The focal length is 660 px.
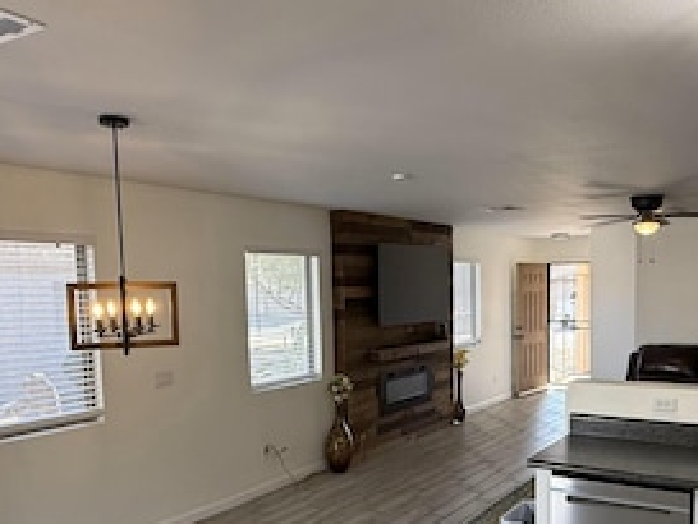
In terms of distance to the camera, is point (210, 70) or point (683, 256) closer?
point (210, 70)

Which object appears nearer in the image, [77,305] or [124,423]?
[77,305]

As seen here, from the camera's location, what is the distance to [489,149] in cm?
360

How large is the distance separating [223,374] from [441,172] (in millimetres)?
2331

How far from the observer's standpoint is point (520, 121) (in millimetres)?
3010

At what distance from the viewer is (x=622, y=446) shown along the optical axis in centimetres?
302

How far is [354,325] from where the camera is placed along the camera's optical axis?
656 cm

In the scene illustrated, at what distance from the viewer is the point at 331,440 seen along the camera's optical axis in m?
5.93

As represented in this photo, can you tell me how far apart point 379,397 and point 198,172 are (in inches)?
133

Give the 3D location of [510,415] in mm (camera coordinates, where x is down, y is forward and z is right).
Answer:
(2041, 8234, 2151)

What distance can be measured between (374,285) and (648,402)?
3930 mm

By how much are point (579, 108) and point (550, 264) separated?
26.0ft

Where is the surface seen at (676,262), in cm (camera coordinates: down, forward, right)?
(2, 732, 385)

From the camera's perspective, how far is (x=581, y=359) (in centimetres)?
1099

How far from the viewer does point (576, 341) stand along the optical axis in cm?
1103

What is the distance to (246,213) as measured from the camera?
5508 mm

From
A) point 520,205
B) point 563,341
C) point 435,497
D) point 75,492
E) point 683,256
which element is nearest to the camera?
point 75,492

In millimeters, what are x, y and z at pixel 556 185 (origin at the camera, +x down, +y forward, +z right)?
(-544, 4851, 1572)

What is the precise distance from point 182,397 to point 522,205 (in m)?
3.41

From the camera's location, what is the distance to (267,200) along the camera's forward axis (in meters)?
5.67

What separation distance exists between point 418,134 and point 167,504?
127 inches

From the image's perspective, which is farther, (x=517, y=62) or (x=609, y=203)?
(x=609, y=203)

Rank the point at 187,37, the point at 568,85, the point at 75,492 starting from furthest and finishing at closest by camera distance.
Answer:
1. the point at 75,492
2. the point at 568,85
3. the point at 187,37
